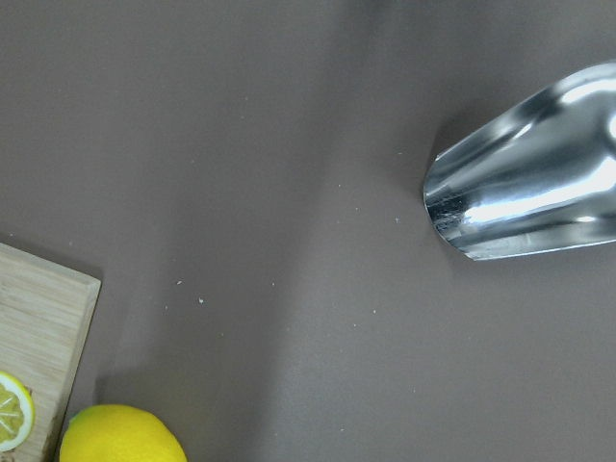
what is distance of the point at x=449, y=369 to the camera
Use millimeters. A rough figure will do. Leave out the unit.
295
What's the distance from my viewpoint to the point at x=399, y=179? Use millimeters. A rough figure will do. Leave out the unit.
285
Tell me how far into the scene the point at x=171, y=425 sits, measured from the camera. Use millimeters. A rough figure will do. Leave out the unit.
315
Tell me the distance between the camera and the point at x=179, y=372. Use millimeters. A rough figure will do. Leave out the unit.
311
